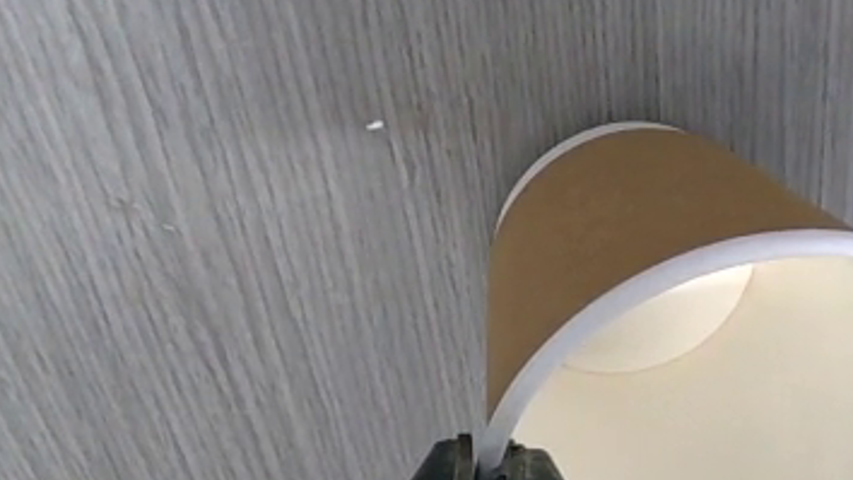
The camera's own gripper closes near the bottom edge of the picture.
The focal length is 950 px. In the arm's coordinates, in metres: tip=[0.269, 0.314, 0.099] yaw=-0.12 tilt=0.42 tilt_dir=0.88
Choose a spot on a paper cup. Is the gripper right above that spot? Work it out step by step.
Paper cup: at (774, 399)
Spot straight below the gripper: (417, 255)
Offset right in the image ≈ 0.070 m
Offset up in the image ≈ -0.020 m
Image right, in the arm's axes = (cos(yaw), sin(yaw)) = (cos(-0.12), sin(-0.12)) = (0.993, -0.120)
Image up, in the arm's axes = (-sin(yaw), cos(yaw)) = (0.120, 0.993)
Move = offset right × image right + offset up × image up = 0.070 × (0.993, -0.120) + (-0.020) × (0.120, 0.993) = (0.067, -0.028) m
New position = tip + move = (0.269, 0.314) + (0.067, -0.028) = (0.336, 0.286) m
Length of the move = √(0.067² + (-0.028)²) = 0.073 m
Lined up (within 0.02 m)? 0.073 ≥ 0.02, so no
